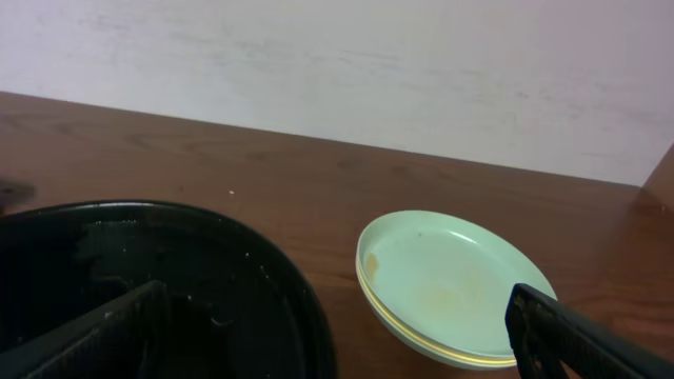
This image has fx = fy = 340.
The lateral move that lines the hand up with the pale mint-white plate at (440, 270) is 11.2 centimeters to the right.
The gripper's remaining advance to be level with the pale mint-white plate is 22.4 centimeters.
